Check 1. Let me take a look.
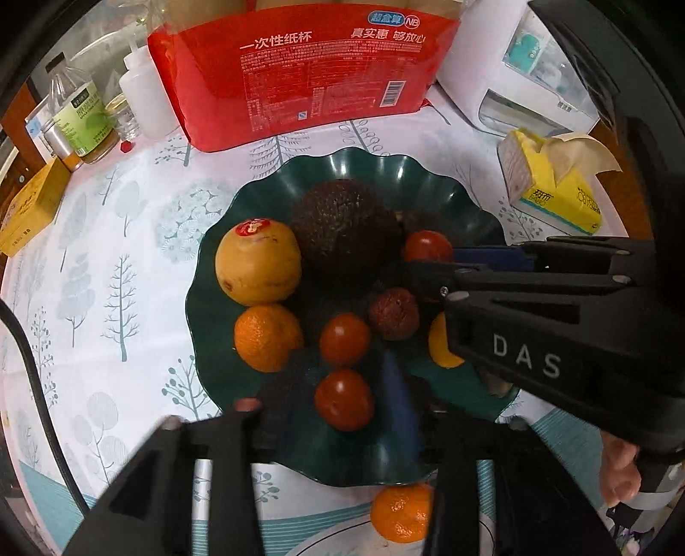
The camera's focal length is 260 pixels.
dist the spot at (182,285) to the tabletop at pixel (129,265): 6.8cm
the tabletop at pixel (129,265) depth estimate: 17.7cm
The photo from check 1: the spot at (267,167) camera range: 21.9cm
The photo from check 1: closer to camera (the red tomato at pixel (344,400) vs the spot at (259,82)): The red tomato at pixel (344,400)
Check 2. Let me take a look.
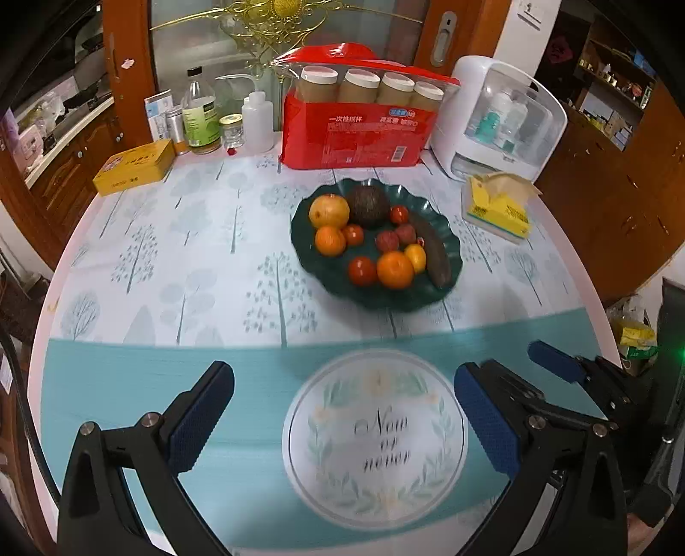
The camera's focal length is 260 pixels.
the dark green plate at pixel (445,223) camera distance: 38.5cm
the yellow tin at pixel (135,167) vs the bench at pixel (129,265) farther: The yellow tin
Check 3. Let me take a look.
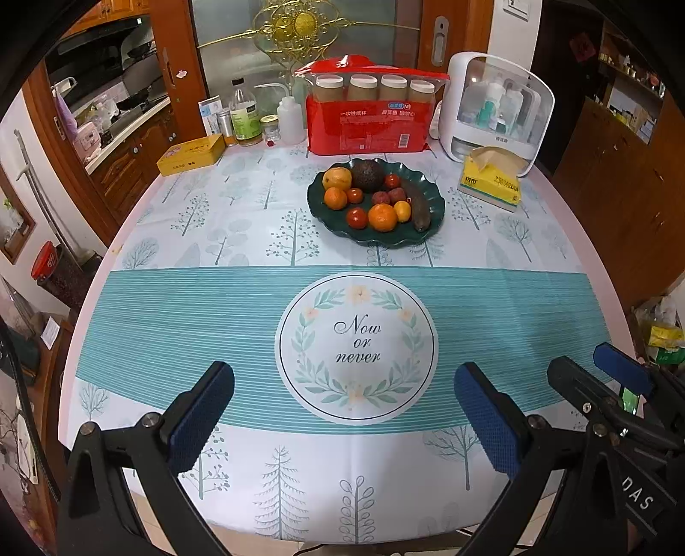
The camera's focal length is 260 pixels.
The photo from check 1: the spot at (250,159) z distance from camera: 22.1cm
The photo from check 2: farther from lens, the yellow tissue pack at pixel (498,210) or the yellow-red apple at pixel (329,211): The yellow tissue pack
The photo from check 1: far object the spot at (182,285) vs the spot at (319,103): The spot at (319,103)
